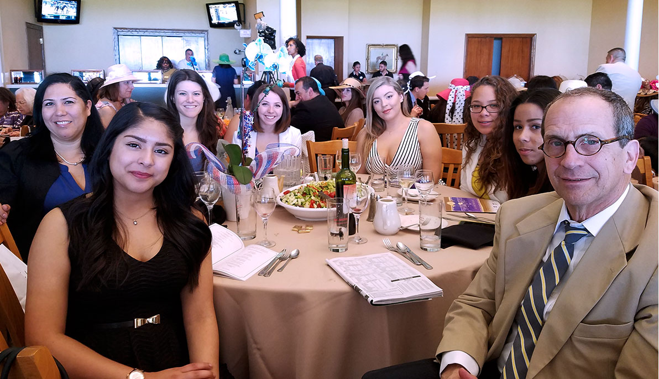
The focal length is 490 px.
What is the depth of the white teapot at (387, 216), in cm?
209.0
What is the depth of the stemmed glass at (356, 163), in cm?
285.9
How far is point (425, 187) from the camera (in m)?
2.359
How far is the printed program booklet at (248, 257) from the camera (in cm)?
185.3
